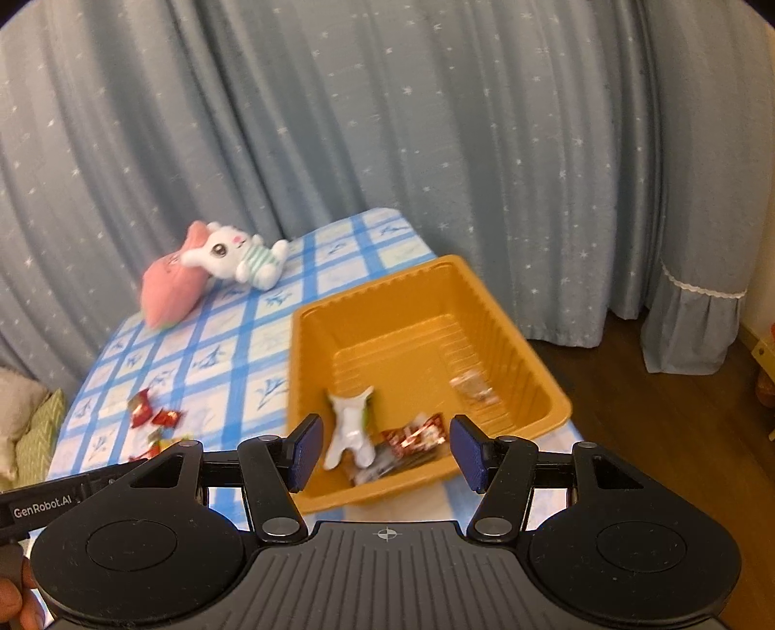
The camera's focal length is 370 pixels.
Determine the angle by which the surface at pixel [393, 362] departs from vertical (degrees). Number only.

89

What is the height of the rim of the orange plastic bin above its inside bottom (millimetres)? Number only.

67

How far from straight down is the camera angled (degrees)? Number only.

55

